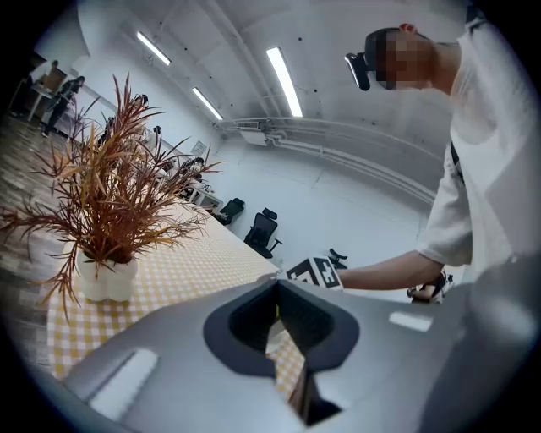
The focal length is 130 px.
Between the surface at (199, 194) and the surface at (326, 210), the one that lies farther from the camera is the surface at (199, 194).
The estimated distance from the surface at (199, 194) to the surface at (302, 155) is 3.65 m.
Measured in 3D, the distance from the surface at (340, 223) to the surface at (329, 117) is 2.33 m.
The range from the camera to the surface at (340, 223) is 2.28 m.
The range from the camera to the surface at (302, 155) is 3.05 m.
